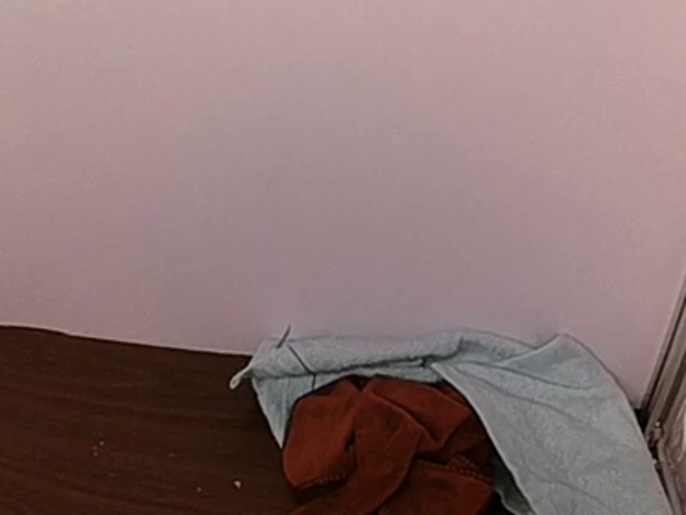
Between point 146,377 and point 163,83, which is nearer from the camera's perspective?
point 163,83

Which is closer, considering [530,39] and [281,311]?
[530,39]

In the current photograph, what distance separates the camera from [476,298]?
1.786ft

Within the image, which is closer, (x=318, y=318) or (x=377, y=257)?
(x=377, y=257)

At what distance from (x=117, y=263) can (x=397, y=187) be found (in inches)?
11.51

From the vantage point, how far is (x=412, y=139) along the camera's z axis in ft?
1.597

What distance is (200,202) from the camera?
0.551 m

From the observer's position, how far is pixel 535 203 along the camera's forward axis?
19.32 inches

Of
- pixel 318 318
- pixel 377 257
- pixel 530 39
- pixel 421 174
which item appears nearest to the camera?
pixel 530 39

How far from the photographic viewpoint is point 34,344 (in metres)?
0.641

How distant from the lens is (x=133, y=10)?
0.479 metres

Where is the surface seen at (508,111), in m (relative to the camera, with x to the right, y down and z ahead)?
(0.124, -0.113, 0.460)

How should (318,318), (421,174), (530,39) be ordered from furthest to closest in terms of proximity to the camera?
(318,318) > (421,174) > (530,39)

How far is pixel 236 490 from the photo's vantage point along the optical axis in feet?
1.558

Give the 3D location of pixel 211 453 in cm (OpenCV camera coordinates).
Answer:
(-11.6, 16.4, 51.0)

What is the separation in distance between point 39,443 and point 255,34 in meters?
0.400

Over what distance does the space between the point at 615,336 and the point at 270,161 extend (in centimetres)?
34.7

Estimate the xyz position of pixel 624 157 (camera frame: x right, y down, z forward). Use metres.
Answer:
(0.219, -0.082, 0.455)

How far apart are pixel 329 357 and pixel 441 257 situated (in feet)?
0.422

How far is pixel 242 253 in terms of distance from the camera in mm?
568

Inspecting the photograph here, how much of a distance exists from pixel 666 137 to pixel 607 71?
7.3 cm

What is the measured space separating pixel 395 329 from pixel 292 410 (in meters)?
0.123

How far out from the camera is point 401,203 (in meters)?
0.516
